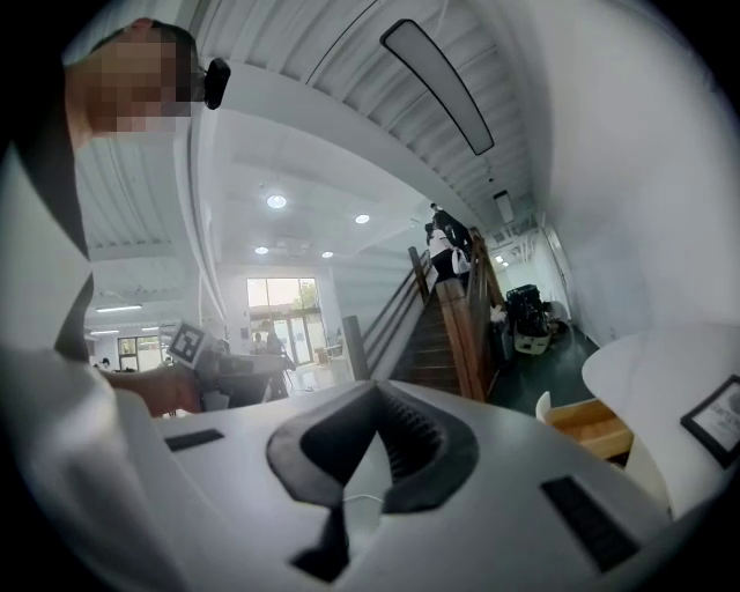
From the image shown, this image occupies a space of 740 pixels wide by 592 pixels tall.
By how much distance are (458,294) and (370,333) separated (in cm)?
143.1

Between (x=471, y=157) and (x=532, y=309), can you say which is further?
(x=532, y=309)

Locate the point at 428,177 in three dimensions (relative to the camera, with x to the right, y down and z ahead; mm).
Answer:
(595, -1297, 1686)

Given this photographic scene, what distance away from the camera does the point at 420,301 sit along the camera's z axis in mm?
3574

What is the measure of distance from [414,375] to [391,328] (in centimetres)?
79.3

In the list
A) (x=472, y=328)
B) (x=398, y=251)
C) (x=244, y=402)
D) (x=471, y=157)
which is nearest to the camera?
(x=244, y=402)

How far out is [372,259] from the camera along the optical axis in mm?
3110

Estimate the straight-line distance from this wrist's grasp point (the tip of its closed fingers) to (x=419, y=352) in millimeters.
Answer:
2725

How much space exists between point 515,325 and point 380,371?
2.667 meters

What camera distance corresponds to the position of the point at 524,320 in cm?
266.2

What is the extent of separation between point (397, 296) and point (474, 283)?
143.8 centimetres

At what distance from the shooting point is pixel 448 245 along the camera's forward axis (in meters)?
2.924

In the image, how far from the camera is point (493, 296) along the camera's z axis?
2.647 meters

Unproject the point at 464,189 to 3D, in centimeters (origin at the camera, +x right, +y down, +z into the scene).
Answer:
(127.4, -149.6, 210.7)

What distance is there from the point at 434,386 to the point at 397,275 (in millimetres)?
2112

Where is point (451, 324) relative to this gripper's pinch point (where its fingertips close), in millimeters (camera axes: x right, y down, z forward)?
(567, 172, 1096)

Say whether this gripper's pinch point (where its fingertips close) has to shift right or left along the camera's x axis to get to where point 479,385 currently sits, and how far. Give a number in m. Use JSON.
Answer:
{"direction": "right", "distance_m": 0.754}

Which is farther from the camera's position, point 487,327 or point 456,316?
point 487,327

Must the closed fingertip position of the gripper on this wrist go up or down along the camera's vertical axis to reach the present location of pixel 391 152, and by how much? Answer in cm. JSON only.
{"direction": "up", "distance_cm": 129.0}

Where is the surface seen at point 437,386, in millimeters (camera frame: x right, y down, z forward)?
(758, 1130, 1894)

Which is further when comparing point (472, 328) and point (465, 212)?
point (465, 212)

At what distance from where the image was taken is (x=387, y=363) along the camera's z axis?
247.5cm

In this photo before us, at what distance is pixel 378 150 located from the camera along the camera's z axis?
1.199 m

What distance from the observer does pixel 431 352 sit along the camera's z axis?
7.954 ft

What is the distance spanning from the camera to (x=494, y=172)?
1.788 meters

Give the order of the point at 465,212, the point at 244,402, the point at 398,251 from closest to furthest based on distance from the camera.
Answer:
the point at 244,402 < the point at 465,212 < the point at 398,251

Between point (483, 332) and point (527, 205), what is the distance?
2.767 metres
